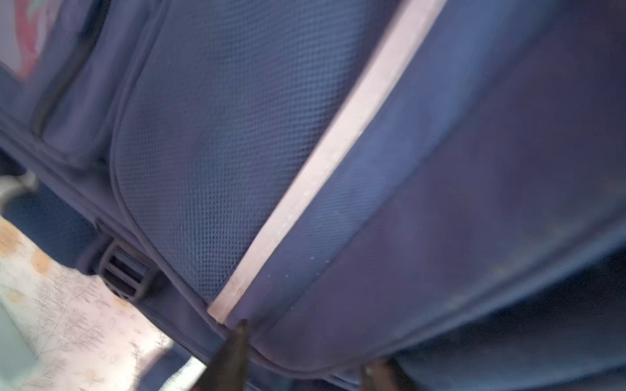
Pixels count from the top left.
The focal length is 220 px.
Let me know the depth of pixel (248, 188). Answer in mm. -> Approximately 87 mm
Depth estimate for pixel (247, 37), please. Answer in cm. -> Approximately 7.8 cm
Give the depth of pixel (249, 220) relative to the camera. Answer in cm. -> Approximately 9.1 cm
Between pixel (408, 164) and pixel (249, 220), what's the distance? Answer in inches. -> Approximately 2.5 in
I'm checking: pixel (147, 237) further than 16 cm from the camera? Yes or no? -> No
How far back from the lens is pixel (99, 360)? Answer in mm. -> Approximately 201 mm
